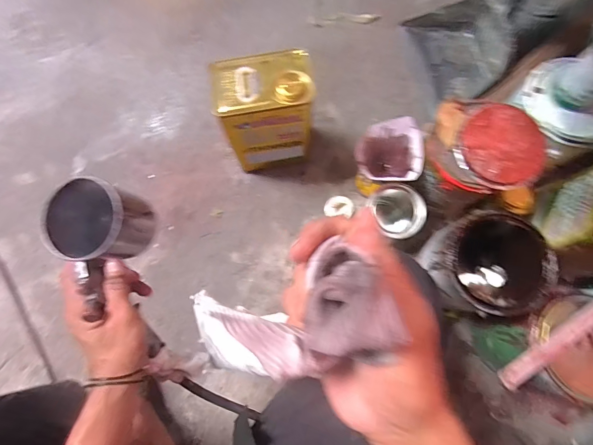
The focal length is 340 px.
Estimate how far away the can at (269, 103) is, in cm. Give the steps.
Endpoints: (258, 54), (258, 170)
True span ~ 22.9 cm
Span in pixels = 170 - 54 = 116 px
Distance from the camera = focal length * true span / span in pixels = 340 * 22.9 / 116 = 67.1 cm
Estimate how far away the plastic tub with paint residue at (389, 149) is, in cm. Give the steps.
Endpoints: (355, 149), (424, 149)
True span ~ 13.0 cm
Span in pixels = 424 - 355 = 69 px
Distance from the camera = focal length * true span / span in pixels = 340 * 13.0 / 69 = 64.1 cm
